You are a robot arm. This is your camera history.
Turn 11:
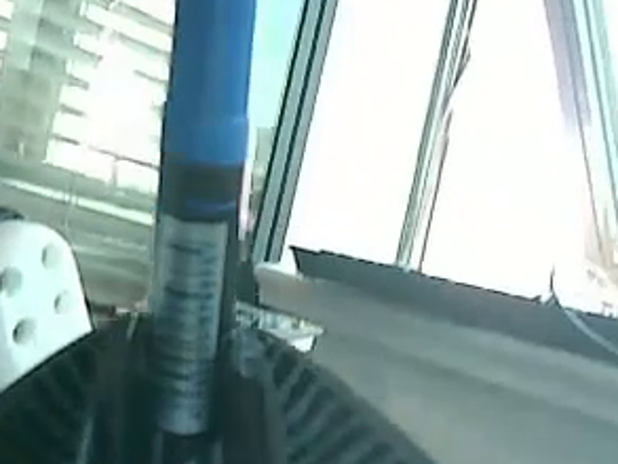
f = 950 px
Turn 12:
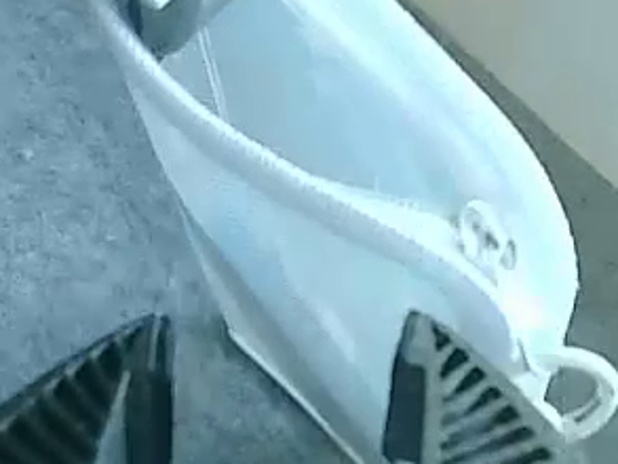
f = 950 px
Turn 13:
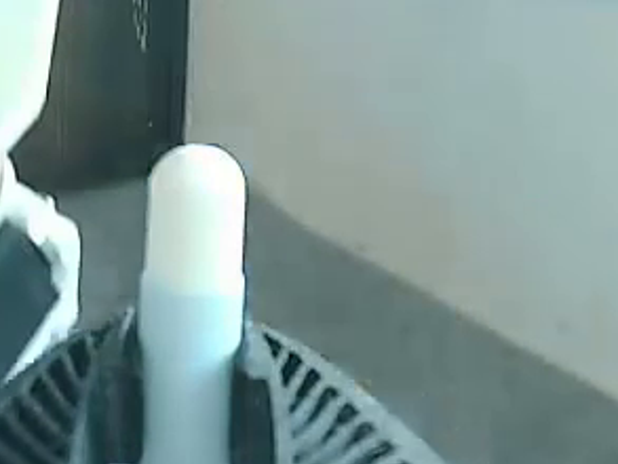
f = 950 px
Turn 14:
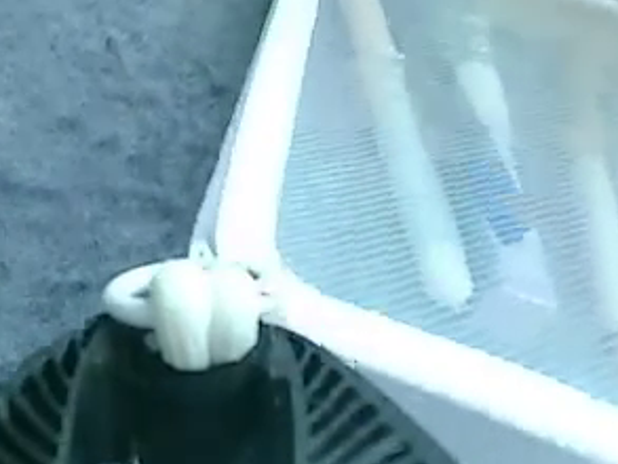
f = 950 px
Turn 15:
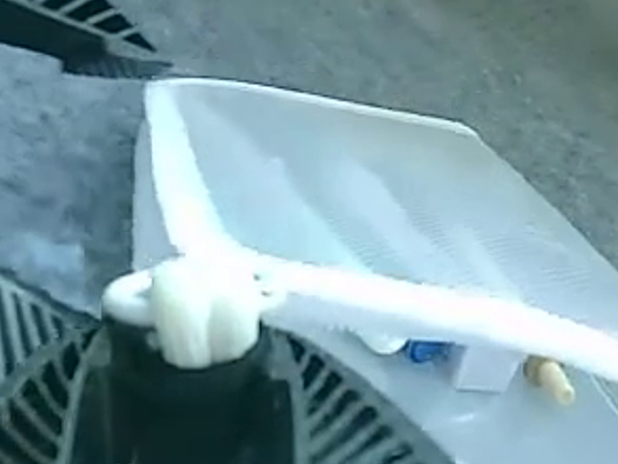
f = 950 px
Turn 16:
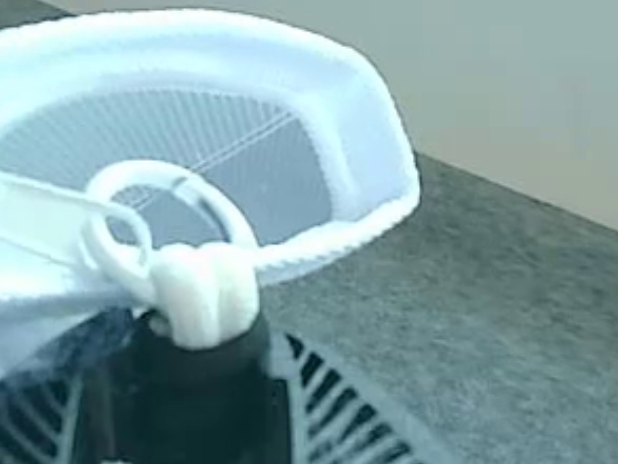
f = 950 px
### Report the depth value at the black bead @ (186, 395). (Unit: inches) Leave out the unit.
4.7

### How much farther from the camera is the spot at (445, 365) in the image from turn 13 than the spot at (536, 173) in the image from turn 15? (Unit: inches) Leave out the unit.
5.8

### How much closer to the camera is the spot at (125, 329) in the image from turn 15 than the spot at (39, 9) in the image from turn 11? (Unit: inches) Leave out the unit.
23.2

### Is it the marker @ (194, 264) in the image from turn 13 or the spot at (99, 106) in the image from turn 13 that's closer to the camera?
marker @ (194, 264) in the image from turn 13

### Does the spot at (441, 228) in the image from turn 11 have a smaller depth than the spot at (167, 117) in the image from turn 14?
No.

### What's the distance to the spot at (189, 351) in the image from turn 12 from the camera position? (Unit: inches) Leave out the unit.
14.1

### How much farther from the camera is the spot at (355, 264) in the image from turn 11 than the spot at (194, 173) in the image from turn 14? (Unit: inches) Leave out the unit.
16.2

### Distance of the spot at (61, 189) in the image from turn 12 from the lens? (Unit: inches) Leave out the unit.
15.6

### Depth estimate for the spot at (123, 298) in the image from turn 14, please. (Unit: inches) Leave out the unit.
4.7

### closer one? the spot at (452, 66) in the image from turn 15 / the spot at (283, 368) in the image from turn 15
spot at (283, 368) in the image from turn 15

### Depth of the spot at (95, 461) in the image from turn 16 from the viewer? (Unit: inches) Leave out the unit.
4.5

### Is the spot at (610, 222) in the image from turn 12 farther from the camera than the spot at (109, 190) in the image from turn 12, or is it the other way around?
spot at (610, 222) in the image from turn 12

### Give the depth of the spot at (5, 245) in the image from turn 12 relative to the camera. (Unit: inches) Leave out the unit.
14.2

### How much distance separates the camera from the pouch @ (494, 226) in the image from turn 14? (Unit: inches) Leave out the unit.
11.3

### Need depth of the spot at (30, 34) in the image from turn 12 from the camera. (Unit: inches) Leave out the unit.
18.7

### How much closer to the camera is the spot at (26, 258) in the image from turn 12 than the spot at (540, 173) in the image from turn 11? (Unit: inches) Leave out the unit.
26.7

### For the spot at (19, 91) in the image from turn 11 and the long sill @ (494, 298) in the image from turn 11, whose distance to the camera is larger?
spot at (19, 91) in the image from turn 11

